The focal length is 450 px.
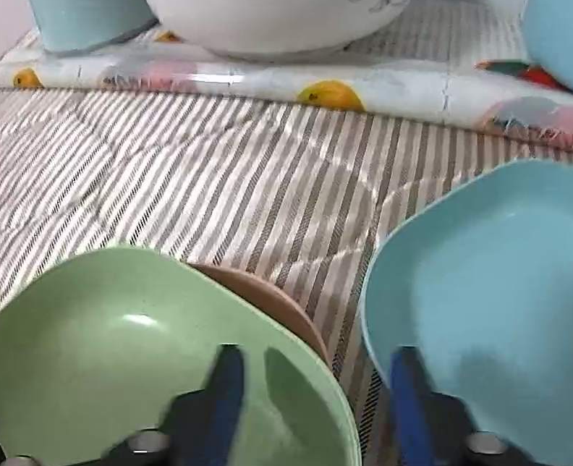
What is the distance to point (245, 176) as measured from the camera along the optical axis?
0.226m

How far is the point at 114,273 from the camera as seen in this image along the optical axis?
159 millimetres

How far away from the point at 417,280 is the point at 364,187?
63 millimetres

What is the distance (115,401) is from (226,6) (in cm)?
19.5

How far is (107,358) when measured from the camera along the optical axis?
0.501 feet

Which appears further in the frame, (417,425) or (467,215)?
(467,215)

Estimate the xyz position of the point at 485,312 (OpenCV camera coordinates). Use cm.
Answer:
(7.9, 3.2, 16.3)

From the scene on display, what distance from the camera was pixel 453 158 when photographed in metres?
0.222

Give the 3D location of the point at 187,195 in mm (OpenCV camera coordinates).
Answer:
(-51, -20, 224)

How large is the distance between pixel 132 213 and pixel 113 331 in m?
0.080

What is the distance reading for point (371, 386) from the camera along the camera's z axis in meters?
0.158

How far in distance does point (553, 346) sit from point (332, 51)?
206 millimetres

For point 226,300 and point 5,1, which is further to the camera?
point 5,1

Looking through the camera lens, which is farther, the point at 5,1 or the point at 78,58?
the point at 5,1

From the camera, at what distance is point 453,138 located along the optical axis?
9.11 inches

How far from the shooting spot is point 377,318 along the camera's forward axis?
151 millimetres

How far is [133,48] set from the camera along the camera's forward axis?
0.982 ft

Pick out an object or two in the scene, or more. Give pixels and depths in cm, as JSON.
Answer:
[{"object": "fruit-printed mat", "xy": [382, 92], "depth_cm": 22.9}, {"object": "striped quilted cover", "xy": [165, 187], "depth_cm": 22.9}]
